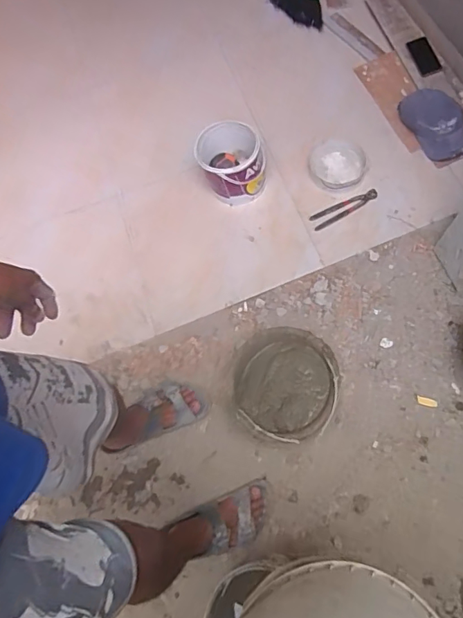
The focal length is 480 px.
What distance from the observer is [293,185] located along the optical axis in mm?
1384

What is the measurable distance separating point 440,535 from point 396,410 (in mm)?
268

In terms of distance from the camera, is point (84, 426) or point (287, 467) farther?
point (287, 467)

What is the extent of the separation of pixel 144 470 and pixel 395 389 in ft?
2.010

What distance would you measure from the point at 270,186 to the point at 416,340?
23.96 inches

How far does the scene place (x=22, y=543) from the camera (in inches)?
24.11

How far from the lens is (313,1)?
153.9cm

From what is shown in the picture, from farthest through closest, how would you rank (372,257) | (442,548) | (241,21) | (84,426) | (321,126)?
(241,21)
(321,126)
(372,257)
(442,548)
(84,426)

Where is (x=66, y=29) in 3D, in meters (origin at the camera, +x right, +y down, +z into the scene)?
(-0.644, -1.184, 2.048)

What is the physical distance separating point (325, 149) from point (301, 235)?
0.976 feet

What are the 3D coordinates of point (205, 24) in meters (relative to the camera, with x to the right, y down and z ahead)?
(-0.081, -1.186, 1.905)

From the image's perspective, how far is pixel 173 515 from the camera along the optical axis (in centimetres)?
116.1

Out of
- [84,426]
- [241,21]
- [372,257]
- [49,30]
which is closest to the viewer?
[84,426]

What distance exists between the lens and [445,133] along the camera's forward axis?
4.192ft

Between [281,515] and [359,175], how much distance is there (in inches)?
35.77

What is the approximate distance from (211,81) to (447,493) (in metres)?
1.576

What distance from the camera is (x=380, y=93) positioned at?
1.412 m

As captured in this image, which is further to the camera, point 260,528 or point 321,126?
point 321,126

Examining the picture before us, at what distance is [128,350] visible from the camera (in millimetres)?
1376

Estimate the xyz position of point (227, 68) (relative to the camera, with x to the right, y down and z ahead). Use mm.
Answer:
(8, -940, 1785)

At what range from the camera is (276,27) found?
1689 mm

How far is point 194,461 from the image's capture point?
4.002 feet

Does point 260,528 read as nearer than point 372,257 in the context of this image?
Yes
